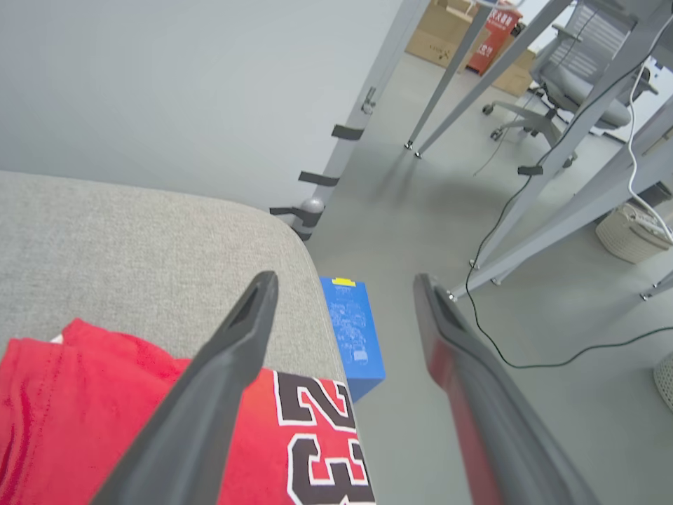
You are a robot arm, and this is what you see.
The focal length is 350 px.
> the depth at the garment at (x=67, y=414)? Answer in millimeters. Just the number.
156
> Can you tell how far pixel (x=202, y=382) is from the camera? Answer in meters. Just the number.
0.068
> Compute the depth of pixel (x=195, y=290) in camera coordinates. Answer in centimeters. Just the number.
28.1
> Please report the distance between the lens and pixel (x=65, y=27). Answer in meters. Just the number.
0.339
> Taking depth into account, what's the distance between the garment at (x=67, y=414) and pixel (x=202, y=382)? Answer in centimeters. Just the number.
14.2
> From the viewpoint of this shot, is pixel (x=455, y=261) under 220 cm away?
Yes.
